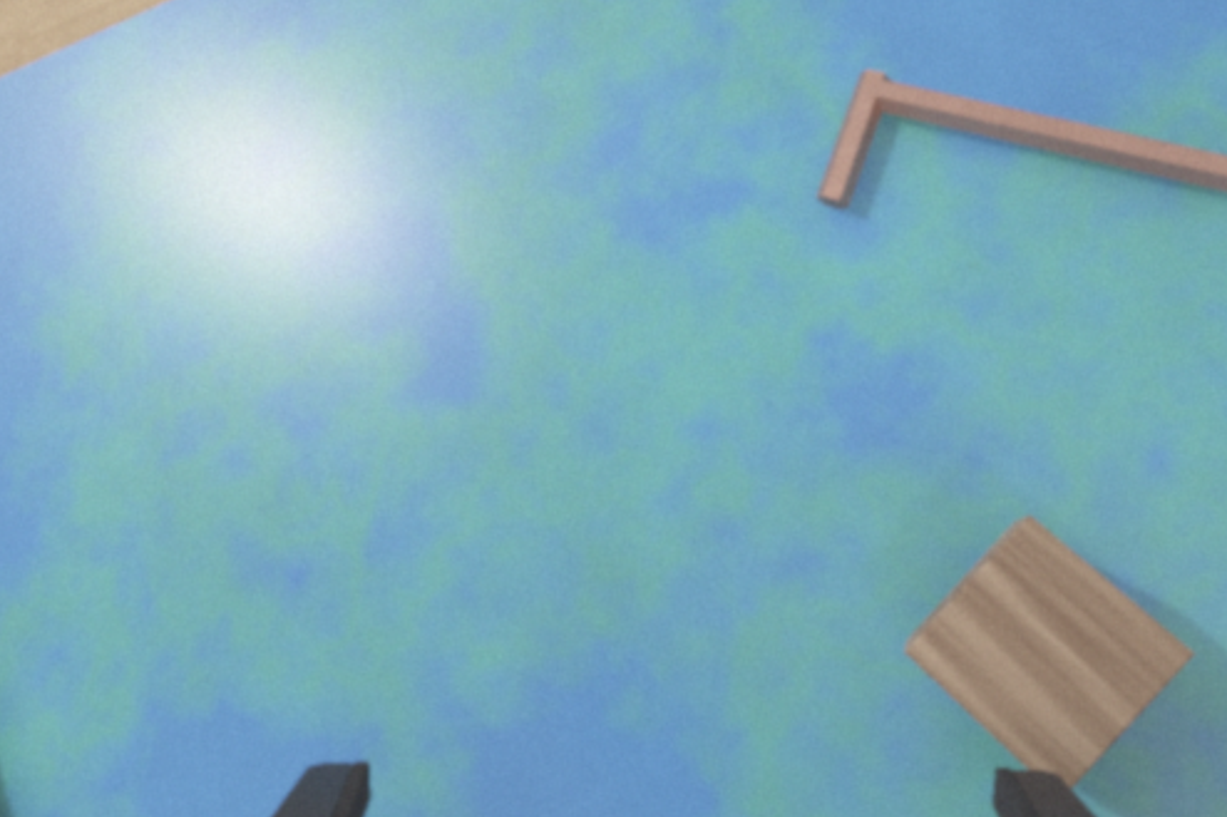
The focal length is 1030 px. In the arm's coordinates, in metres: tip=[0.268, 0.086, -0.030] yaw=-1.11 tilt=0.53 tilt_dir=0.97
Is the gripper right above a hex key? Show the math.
Hex key: at (1017, 130)
Spot straight below the gripper: (740, 728)
Gap right in the picture ≈ 0.063 m
Gap up in the picture ≈ 0.124 m
Picture right, in the arm's axes = (cos(yaw), sin(yaw)) = (cos(-1.11), sin(-1.11)) = (0.445, -0.896)
Picture up, in the arm's axes = (-sin(yaw), cos(yaw)) = (0.896, 0.445)
Move = gap right × picture right + gap up × picture up = 0.063 × (0.445, -0.896) + 0.124 × (0.896, 0.445) = (0.139, -0.001) m
Target = tip + move = (0.268, 0.086) + (0.139, -0.001) = (0.407, 0.085) m
Length of the move = √(0.139² + (-0.001)²) = 0.139 m
Lined up (within 0.02 m)? 0.139 ≥ 0.02, so no
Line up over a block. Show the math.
Block: at (1046, 651)
Spot straight below the gripper: (740, 728)
Gap right in the picture ≈ 0.058 m
Gap up in the picture ≈ 0.019 m
Picture right, in the arm's axes = (cos(yaw), sin(yaw)) = (cos(-1.11), sin(-1.11)) = (0.445, -0.896)
Picture up, in the arm's axes = (-sin(yaw), cos(yaw)) = (0.896, 0.445)
Move = gap right × picture right + gap up × picture up = 0.058 × (0.445, -0.896) + 0.019 × (0.896, 0.445) = (0.043, -0.044) m
Target = tip + move = (0.268, 0.086) + (0.043, -0.044) = (0.311, 0.042) m
Length of the move = √(0.043² + (-0.044)²) = 0.062 m
Lined up to begin with (within 0.02 m)? 0.062 ≥ 0.02, so no
